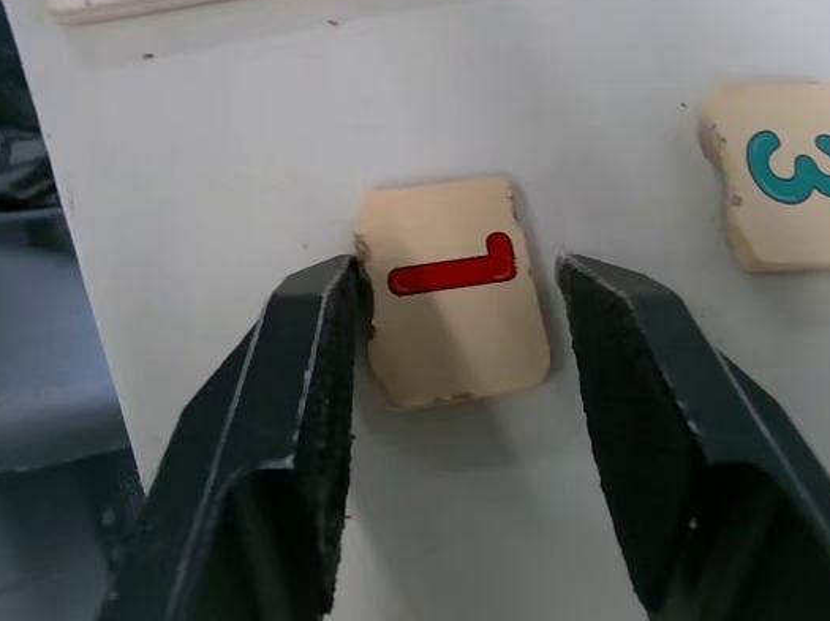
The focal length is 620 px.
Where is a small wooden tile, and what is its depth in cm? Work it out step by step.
Location: (803, 198)
Edge pixels: (766, 85), (821, 267)
Apparent span = √((821 - 766)² + (267 - 85)²) = 190 px
Physical span ≈ 3.6 cm
Depth = focal length · physical span / apparent span = 620 · 3.6 / 190 = 11.7 cm
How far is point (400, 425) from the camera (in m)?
0.095
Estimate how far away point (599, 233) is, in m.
0.107
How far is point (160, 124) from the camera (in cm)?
11.0
